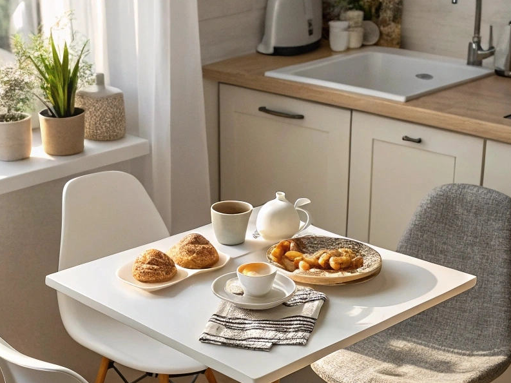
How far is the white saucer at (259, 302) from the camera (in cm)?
202.3
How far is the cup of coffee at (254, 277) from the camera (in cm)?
199.0
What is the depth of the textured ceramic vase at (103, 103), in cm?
295.7
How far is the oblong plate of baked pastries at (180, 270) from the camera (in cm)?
215.8
